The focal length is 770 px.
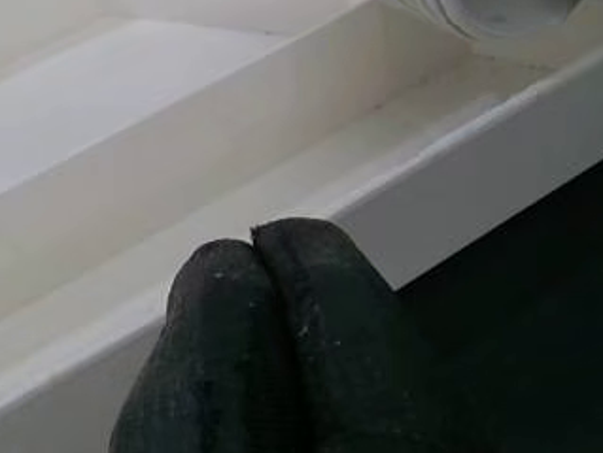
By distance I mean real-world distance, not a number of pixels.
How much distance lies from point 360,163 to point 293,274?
0.111m

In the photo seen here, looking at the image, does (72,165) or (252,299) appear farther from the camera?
(72,165)

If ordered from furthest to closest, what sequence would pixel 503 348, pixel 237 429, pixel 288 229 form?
pixel 503 348 → pixel 288 229 → pixel 237 429

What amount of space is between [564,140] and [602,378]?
0.048 meters

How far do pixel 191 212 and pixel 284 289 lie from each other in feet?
0.341

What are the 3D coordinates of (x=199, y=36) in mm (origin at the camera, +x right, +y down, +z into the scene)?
(-31, -58, 231)

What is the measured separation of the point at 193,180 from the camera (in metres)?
0.175

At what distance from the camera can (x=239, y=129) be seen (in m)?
0.177

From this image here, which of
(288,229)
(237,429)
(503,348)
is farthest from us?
(503,348)

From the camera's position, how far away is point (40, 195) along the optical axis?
0.156 metres

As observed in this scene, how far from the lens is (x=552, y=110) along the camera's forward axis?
159mm

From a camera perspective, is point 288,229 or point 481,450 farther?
point 288,229

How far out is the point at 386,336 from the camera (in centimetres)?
7.0

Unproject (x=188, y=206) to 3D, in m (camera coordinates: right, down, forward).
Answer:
(-0.027, -0.005, 0.178)

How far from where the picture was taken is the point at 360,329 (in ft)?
0.231

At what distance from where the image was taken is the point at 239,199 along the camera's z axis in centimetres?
18.2

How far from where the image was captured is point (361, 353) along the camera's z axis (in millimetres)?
68

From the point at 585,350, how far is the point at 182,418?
108 mm

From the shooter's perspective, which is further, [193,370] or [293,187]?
[293,187]

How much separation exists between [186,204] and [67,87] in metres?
0.075

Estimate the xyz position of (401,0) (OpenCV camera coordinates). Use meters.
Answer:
(0.019, -0.044, 0.152)

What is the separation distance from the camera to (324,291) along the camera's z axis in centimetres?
7.6
